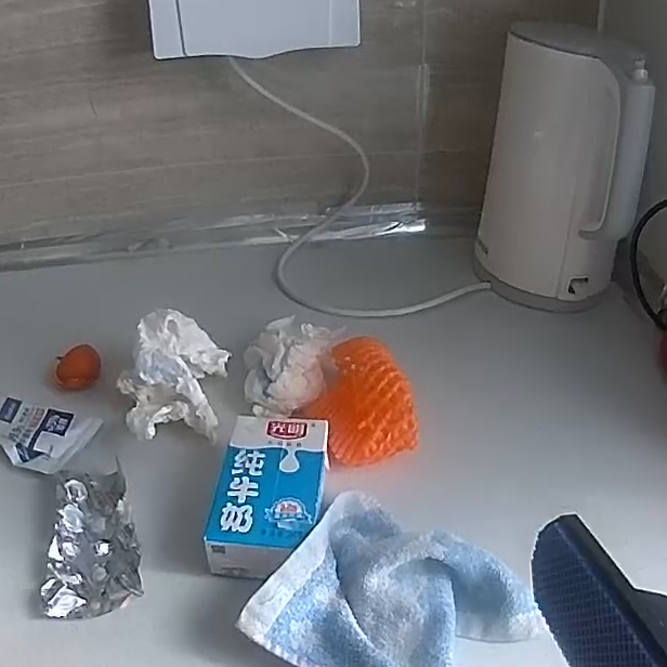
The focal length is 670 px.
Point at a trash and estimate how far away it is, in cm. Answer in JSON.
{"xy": [175, 353], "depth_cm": 48.5}
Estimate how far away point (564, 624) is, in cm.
9.5
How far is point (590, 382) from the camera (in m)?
0.513
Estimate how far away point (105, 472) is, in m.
0.467
